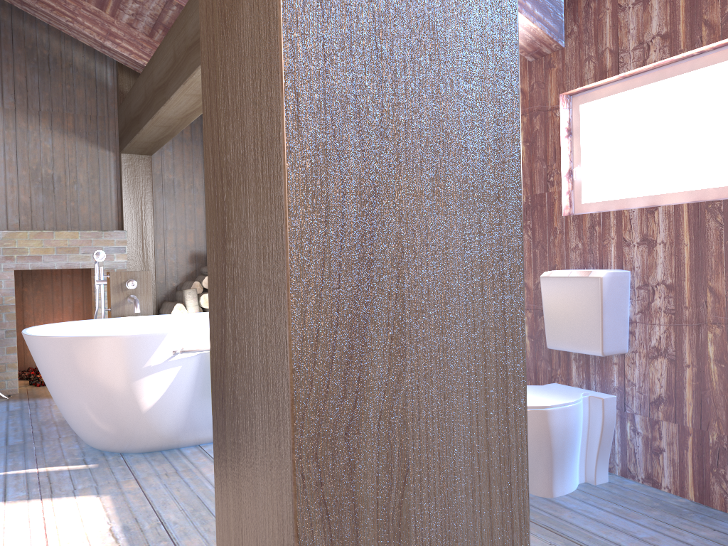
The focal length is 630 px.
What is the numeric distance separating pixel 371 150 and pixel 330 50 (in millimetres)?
90

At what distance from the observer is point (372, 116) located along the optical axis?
552mm

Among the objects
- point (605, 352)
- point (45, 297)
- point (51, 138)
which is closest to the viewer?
point (605, 352)

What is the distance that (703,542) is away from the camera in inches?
83.3

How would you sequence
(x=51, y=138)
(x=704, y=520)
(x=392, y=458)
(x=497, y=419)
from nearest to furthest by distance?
1. (x=392, y=458)
2. (x=497, y=419)
3. (x=704, y=520)
4. (x=51, y=138)

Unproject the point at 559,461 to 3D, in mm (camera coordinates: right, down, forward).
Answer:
(782, 754, 2526)

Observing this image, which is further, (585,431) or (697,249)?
(585,431)

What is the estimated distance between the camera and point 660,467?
8.50 ft

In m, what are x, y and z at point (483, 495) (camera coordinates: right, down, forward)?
(0.12, 0.22, 0.61)

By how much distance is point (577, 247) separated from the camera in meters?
2.94

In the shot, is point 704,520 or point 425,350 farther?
point 704,520

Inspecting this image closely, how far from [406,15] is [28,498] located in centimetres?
285

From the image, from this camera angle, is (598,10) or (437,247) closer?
(437,247)

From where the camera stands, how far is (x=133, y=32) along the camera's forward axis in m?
4.97

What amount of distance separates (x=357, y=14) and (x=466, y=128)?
0.47ft

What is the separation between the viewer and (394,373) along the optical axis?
56cm

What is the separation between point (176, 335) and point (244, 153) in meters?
2.71

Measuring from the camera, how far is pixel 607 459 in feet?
8.82

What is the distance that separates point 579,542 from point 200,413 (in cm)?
198

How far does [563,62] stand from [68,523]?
9.54 ft

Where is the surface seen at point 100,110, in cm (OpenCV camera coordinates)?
(-230, -142, 552)

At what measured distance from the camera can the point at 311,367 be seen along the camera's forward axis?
1.72 feet

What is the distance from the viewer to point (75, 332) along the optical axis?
3890mm
